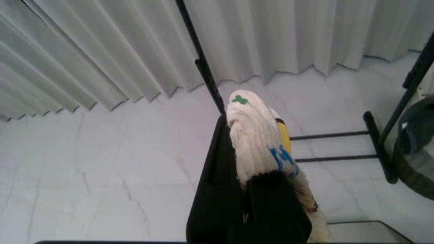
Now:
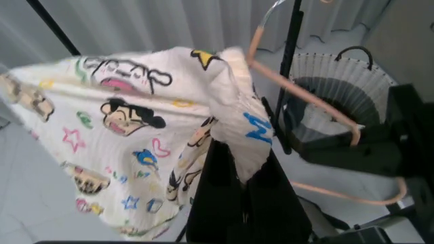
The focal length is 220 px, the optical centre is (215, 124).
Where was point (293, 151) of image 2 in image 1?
[399, 180]
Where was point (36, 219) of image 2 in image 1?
[134, 181]
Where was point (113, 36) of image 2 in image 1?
[220, 33]
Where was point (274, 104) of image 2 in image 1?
[382, 121]
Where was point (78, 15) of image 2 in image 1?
[195, 13]
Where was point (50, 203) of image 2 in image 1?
[145, 171]
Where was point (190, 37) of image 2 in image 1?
[294, 38]
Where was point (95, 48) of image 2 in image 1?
[202, 43]
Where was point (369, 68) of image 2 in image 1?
out of view
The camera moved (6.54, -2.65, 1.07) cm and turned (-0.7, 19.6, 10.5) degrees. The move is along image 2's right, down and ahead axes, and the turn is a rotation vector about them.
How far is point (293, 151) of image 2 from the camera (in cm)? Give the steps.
In image 1: (399, 180)
Lens distortion: small
With the camera's turn undone = (399, 180) rotated by (0.7, -19.6, -10.5) degrees = (302, 145)
Shift in x = 302 - 293 = 9 px, too small to triangulate
Estimated depth ≈ 125.4 cm
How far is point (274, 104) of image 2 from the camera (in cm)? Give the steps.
In image 1: (382, 121)
Lens distortion: small
With the camera's turn undone = (382, 121) rotated by (0.7, -19.6, -10.5) degrees = (282, 100)
Shift in x = 282 - 274 = 8 px, too small to triangulate
Estimated depth ≈ 142.2 cm
